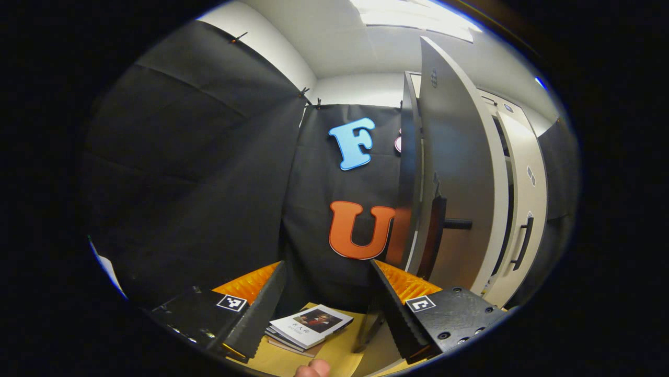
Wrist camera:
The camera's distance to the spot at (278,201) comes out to 74 cm.
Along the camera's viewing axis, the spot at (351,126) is 87 cm out.
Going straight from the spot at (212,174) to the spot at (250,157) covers 18 cm.
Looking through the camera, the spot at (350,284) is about 68 cm away.
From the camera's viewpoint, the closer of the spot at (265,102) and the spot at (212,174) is the spot at (212,174).
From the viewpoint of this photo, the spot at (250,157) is 58 cm away.
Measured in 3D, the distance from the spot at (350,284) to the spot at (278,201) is 56 cm.
